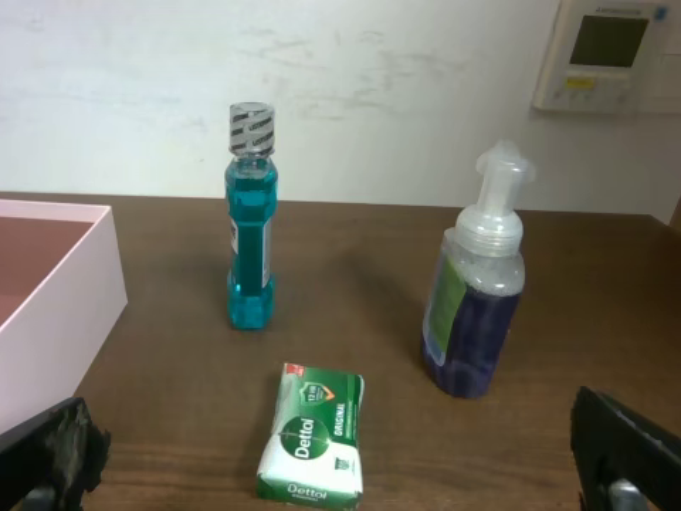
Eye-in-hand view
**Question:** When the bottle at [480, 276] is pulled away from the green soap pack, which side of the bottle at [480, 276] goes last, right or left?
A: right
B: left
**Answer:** B

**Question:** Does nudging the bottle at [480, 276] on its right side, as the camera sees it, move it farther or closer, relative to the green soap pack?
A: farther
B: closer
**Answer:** B

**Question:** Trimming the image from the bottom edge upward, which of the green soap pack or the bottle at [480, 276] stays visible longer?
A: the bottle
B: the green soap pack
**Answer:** A

